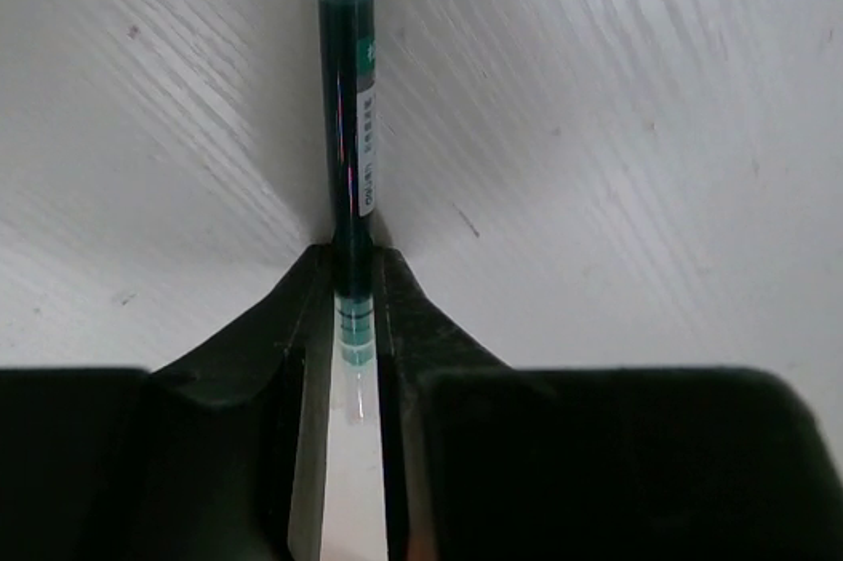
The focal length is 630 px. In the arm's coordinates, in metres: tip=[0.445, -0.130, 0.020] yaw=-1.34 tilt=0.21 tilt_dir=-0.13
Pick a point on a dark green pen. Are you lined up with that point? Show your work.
Dark green pen: pixel (349, 99)
Spot straight below the gripper: (356, 257)
Gap right in the image: about 0.000 m
Gap up in the image: about 0.047 m
Image right, in the arm's axes = (cos(yaw), sin(yaw)) = (cos(-1.34), sin(-1.34)) = (0.229, -0.973)
Image up, in the arm's axes = (-sin(yaw), cos(yaw)) = (0.973, 0.229)
Move = gap right * image right + gap up * image up = 0.000 * (0.229, -0.973) + 0.047 * (0.973, 0.229) = (0.046, 0.011) m
Target = tip + move = (0.445, -0.130) + (0.046, 0.011) = (0.491, -0.119) m
Length of the move = sqrt(0.046^2 + 0.011^2) = 0.047 m
Lined up (within 0.02 m)? 0.047 >= 0.02, so no
